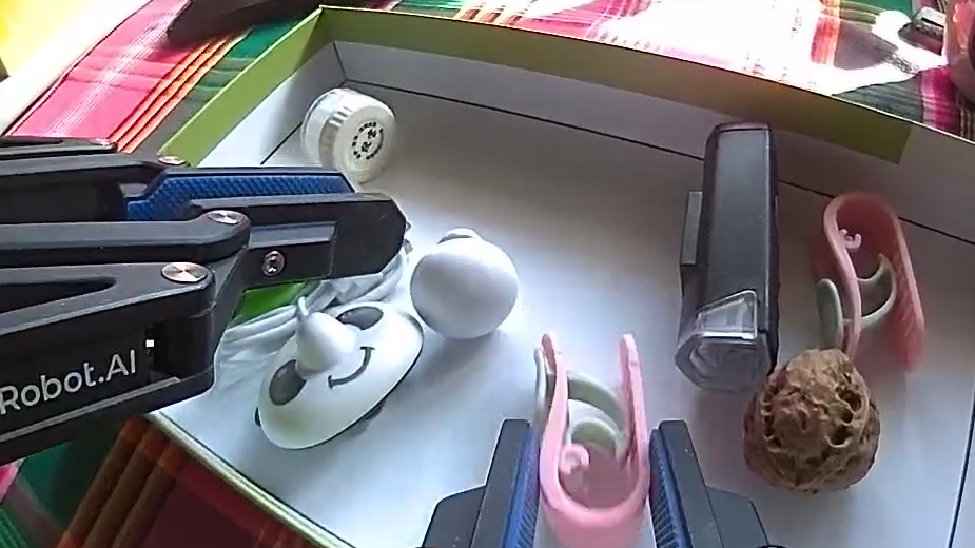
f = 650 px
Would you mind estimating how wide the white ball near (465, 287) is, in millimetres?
25 mm.
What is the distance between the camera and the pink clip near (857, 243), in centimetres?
15.3 cm.
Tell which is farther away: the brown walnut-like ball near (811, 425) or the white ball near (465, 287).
The white ball.
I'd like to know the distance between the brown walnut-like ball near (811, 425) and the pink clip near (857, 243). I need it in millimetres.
58 mm.
